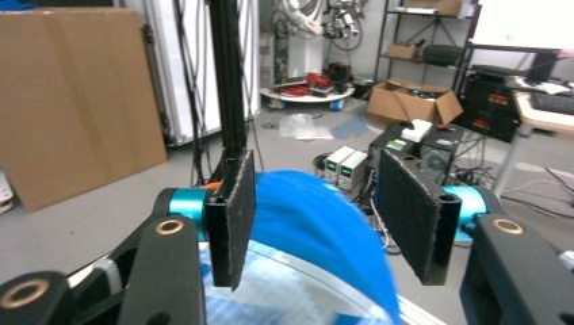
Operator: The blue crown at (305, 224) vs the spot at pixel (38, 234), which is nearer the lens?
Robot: the blue crown at (305, 224)
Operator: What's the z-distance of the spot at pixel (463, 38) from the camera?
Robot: 8.3 ft
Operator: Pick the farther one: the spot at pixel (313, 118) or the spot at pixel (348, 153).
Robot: the spot at pixel (313, 118)
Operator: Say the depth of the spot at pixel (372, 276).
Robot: 0.4 ft
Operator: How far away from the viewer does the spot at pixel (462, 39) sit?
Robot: 8.4 ft
